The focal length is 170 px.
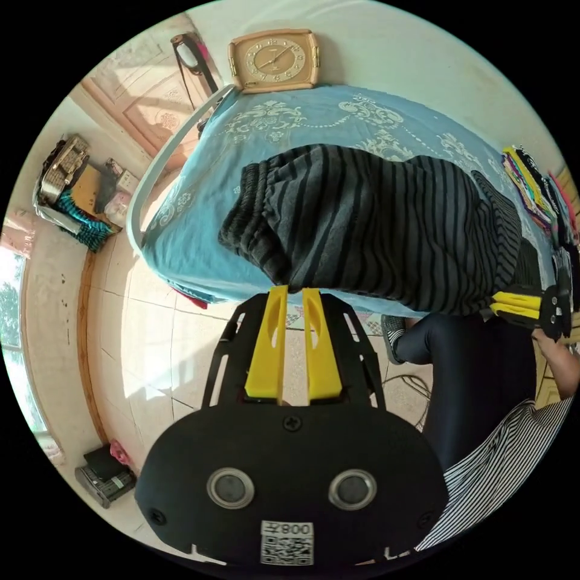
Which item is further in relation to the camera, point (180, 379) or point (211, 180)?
point (180, 379)

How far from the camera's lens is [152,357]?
144.5cm

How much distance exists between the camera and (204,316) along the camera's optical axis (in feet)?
4.708

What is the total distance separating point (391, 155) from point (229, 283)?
794mm

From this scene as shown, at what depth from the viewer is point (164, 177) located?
5.788 feet

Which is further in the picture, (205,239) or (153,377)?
(153,377)

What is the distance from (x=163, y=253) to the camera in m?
0.514

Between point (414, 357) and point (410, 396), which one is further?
point (410, 396)

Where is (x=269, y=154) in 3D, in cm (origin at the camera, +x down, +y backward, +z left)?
(-55.2, -52.7, 9.4)

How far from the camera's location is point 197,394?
1349 millimetres

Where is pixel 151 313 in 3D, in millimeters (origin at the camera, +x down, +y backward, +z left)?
(199, -1501, 1574)

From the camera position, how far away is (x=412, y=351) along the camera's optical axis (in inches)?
27.22

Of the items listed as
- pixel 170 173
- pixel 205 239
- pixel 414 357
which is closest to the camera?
pixel 205 239

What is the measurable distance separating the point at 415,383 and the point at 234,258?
182.9 centimetres

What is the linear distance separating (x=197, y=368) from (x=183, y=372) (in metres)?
0.198

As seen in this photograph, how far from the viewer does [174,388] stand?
4.535 ft

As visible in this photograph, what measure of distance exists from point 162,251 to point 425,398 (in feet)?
7.530

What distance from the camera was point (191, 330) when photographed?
1.432 meters

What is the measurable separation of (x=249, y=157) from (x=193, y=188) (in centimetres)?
26.1

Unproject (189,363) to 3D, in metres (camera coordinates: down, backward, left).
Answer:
(0.661, -1.397, 1.010)

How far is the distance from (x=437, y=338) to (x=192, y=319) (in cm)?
177.1

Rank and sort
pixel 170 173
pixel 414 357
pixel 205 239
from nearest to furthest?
pixel 205 239
pixel 414 357
pixel 170 173

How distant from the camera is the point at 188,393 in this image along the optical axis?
1.363m
